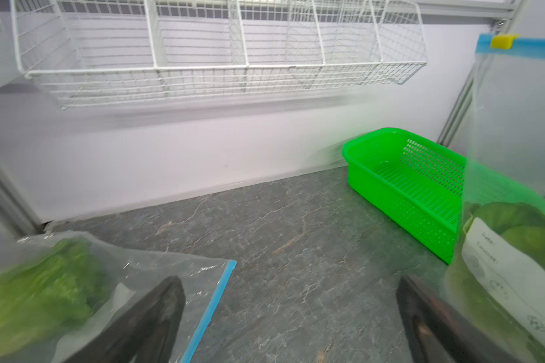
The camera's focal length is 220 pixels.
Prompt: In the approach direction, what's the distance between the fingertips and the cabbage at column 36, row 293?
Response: 4.5 inches.

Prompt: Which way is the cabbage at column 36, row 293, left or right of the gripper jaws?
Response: Left.

